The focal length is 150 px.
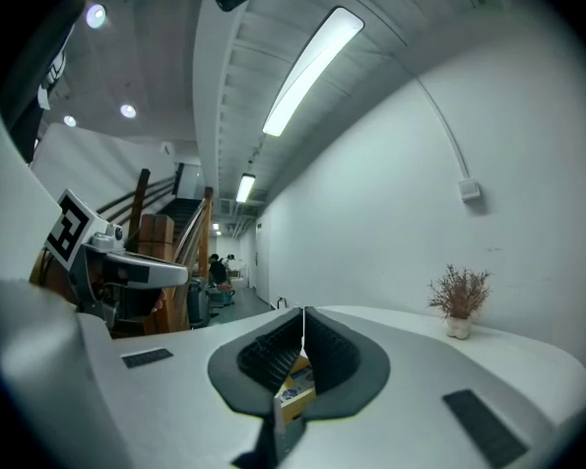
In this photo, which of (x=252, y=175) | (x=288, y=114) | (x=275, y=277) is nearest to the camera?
(x=288, y=114)

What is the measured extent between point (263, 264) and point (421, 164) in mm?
3431

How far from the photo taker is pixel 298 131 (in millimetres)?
1744

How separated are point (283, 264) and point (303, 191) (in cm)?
120.3

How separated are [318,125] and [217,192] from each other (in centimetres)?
266.6

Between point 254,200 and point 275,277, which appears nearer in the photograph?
point 275,277

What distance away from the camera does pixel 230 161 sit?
2.393 m

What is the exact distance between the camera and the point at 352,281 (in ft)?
3.484

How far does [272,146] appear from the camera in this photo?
2051mm

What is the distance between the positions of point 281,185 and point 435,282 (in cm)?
263.8

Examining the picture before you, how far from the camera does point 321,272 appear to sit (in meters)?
1.439

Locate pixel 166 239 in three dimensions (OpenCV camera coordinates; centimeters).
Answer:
(-73.0, 2.9, 73.3)

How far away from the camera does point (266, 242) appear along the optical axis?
3392mm

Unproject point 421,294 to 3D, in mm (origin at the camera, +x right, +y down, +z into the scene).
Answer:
(662, 312, 588)

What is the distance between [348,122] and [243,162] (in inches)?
75.24

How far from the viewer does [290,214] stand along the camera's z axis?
225.0 cm

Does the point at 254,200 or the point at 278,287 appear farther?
the point at 254,200

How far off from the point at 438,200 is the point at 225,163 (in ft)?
9.585

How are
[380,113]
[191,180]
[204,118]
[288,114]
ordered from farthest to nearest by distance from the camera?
[191,180] > [204,118] > [288,114] > [380,113]

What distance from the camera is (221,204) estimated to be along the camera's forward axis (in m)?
4.133

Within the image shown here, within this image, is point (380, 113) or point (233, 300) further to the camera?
point (233, 300)

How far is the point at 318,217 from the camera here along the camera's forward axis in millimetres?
1546

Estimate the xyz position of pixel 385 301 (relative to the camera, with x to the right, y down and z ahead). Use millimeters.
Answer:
(569, 421, 779)
